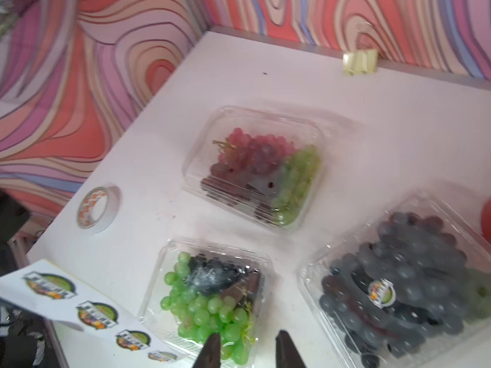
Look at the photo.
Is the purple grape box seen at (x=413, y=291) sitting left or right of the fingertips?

right

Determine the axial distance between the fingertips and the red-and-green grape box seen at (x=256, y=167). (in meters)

approx. 0.28 m

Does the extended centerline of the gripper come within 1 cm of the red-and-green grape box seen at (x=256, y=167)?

no

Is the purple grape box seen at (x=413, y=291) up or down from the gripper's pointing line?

down

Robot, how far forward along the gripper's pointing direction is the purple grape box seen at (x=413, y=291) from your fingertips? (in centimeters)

approx. 11 cm

